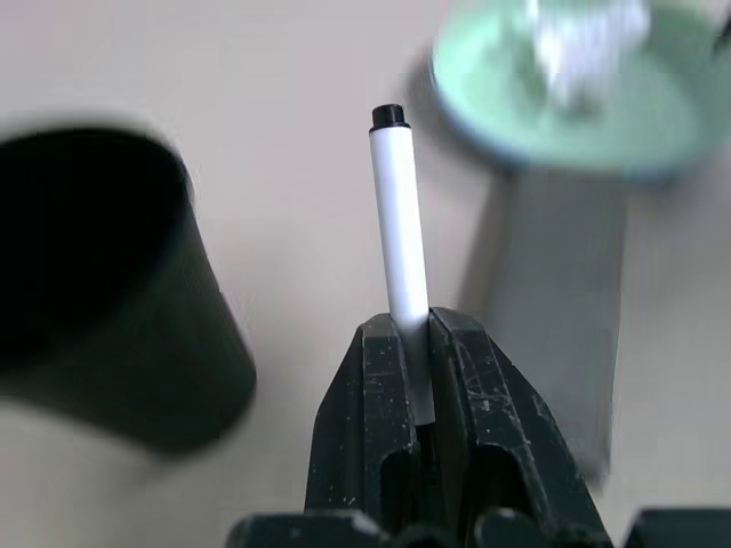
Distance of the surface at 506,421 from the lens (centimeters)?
Approximately 6.2 cm

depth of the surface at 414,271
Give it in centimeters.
Approximately 9.6 cm

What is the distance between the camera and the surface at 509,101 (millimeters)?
Approximately 295 mm

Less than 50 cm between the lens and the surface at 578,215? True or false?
True

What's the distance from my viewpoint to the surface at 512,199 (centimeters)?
Approximately 25.0 cm

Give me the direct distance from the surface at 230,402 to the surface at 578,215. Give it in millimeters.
Approximately 194 mm

